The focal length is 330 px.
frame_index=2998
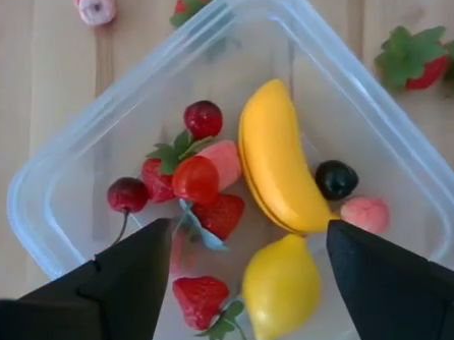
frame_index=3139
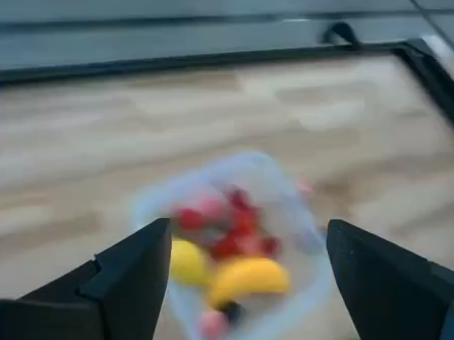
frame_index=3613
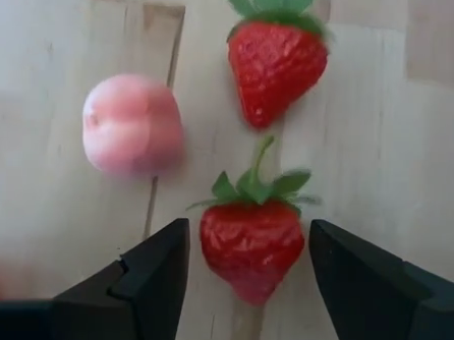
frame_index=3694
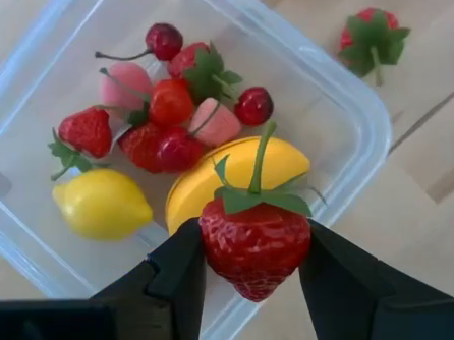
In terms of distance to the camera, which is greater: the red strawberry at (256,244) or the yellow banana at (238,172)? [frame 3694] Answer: yellow banana
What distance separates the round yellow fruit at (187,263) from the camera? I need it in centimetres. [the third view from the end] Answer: 35.1
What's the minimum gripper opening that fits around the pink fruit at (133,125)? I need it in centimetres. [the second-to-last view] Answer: 3.1
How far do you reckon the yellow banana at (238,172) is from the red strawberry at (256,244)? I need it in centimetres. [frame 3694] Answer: 10.1
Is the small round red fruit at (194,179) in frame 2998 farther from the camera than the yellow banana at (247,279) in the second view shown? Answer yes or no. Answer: No.
